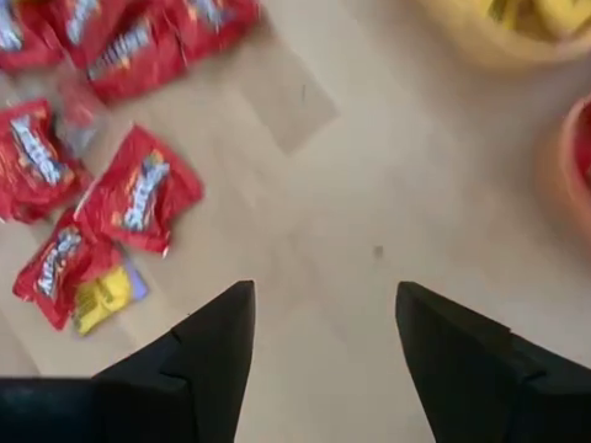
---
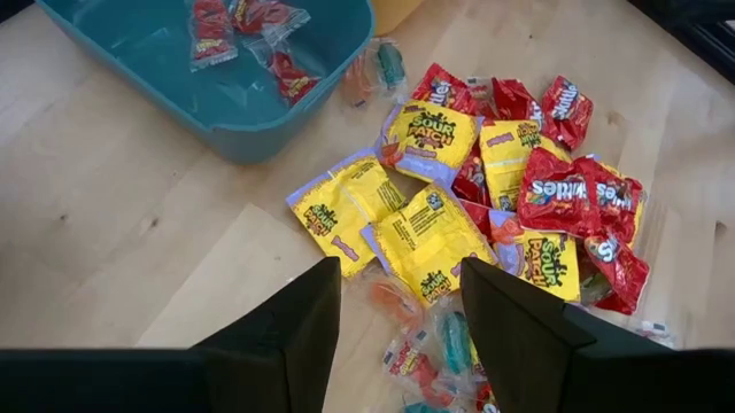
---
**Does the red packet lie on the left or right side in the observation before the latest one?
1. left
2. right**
1.

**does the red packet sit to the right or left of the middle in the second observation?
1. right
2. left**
1.

